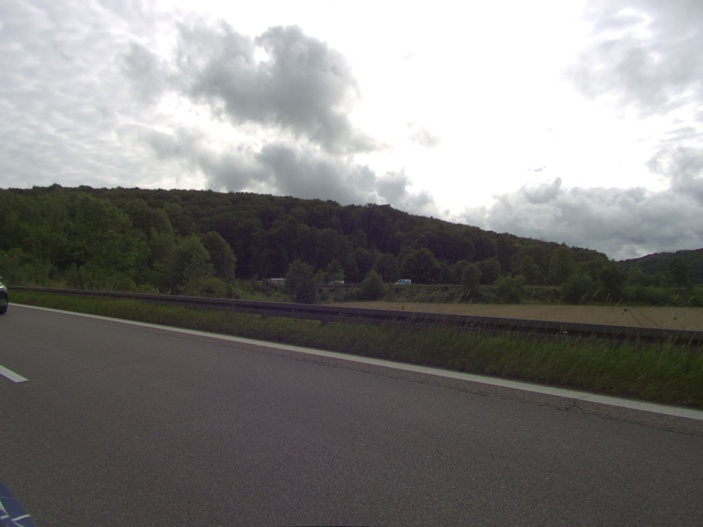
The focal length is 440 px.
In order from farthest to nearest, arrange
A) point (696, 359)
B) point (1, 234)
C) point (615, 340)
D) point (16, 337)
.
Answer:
point (1, 234), point (16, 337), point (615, 340), point (696, 359)

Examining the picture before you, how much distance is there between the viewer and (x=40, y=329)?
34.2 ft

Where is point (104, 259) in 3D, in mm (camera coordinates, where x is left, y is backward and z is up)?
(41849, -72419, 589)

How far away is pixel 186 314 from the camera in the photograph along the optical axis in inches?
440

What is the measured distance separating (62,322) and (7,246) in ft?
251

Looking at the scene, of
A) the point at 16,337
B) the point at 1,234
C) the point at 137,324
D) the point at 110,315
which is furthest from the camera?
the point at 1,234

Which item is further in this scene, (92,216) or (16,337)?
(92,216)

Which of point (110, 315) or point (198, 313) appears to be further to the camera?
point (110, 315)

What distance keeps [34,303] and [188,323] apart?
39.6ft

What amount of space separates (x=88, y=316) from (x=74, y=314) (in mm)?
1135

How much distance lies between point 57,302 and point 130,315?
6.49m

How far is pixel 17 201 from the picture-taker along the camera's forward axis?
71.0 metres

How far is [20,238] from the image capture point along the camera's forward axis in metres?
69.8

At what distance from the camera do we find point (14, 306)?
1819 centimetres

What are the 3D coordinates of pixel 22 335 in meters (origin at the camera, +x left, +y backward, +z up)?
(7.36, -9.49, -1.58)

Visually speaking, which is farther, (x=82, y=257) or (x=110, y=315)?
(x=82, y=257)

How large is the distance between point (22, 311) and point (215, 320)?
1053 centimetres

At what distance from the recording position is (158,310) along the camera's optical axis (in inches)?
473

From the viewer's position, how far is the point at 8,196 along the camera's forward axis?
69.3m

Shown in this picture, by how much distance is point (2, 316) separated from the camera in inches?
537

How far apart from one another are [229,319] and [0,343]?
4.52 metres

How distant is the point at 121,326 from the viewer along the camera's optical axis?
443 inches

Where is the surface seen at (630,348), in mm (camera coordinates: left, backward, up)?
(-3346, -5422, -985)
